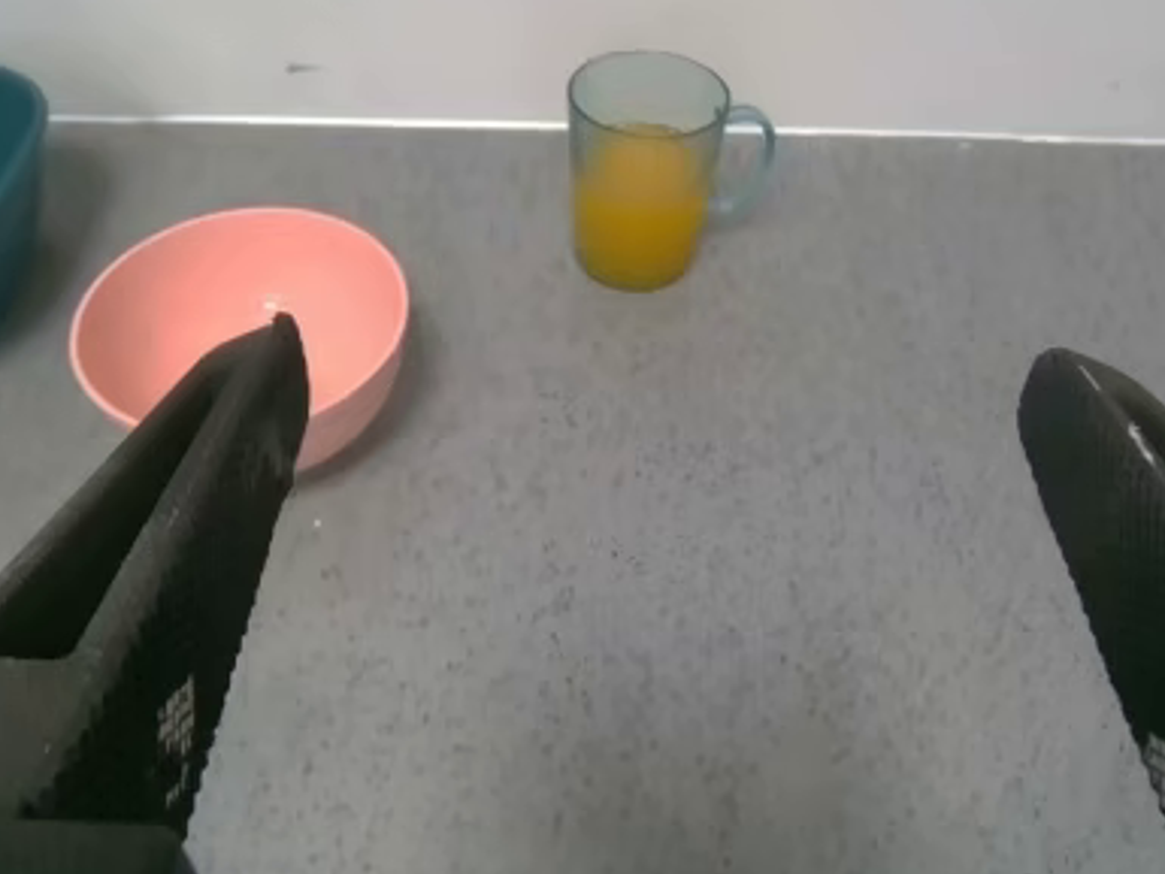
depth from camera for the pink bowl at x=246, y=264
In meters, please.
0.499 meters.
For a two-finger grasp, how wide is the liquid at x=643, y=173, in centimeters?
7.0 centimeters.
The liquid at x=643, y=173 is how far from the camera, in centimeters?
49.7 centimeters.
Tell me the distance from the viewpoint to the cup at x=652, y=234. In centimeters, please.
53.1 centimeters.
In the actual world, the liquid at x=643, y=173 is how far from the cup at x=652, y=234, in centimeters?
4.2 centimeters.
